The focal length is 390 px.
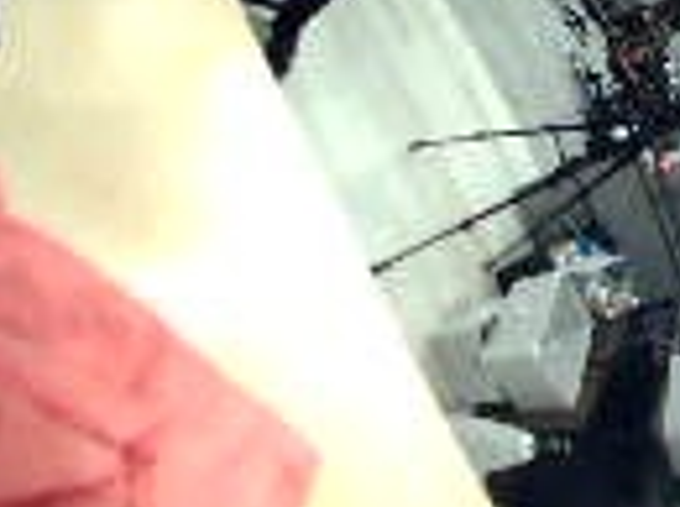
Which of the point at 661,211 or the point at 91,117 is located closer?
the point at 91,117

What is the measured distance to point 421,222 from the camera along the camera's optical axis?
1506mm

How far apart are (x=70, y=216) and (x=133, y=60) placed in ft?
0.464

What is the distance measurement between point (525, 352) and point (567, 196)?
109.5 cm

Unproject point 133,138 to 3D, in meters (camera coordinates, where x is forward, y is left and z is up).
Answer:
(0.278, 0.158, 0.086)

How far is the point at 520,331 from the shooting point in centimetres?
112.7

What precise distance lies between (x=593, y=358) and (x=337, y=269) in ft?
4.323

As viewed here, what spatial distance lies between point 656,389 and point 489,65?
7.185 ft

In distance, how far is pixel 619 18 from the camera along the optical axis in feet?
11.777

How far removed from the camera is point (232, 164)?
12.59 inches

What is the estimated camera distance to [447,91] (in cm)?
190.2

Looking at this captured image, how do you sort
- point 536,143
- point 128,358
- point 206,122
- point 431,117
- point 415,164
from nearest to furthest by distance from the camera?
point 128,358, point 206,122, point 415,164, point 431,117, point 536,143

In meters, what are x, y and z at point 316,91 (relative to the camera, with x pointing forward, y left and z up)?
(1.411, 0.099, 0.601)

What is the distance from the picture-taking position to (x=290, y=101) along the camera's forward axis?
1.331 m

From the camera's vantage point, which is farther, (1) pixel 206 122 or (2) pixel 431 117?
(2) pixel 431 117

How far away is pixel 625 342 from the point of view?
1.171m

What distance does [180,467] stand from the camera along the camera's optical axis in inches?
8.76

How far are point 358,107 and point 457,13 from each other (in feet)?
4.807

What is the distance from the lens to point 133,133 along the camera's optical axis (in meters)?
0.280

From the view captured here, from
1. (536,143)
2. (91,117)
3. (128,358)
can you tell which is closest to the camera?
(128,358)

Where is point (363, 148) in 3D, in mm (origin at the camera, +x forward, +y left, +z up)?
(1454, -82, 394)

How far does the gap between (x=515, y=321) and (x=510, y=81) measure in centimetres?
197.5

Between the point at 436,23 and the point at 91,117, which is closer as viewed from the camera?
the point at 91,117
